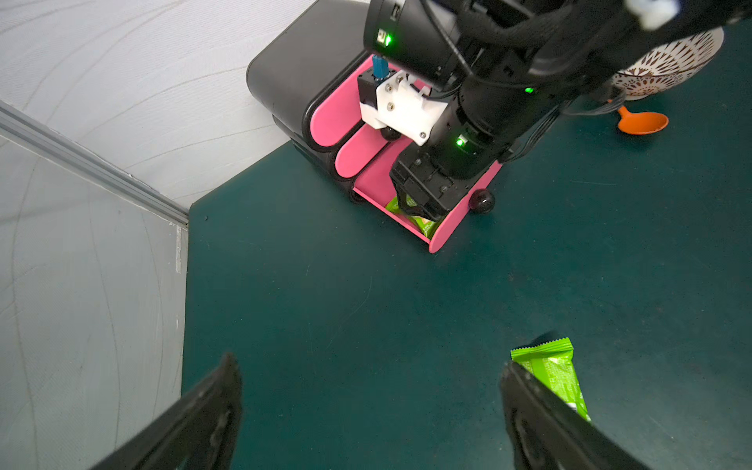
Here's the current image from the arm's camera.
Q1. With x increasing rightward, is the step dx from the image centre to the orange spoon at x=642, y=122 positive?
A1. yes

Q2. Scanning the image from right to left, would you reach the orange spoon at x=642, y=122 after or before the gripper?
A2. before

Q3. With y measured downward from the top of the image, whose center has the higher y number, the packet at x=553, y=374 or the orange spoon at x=642, y=122?
A3. the packet

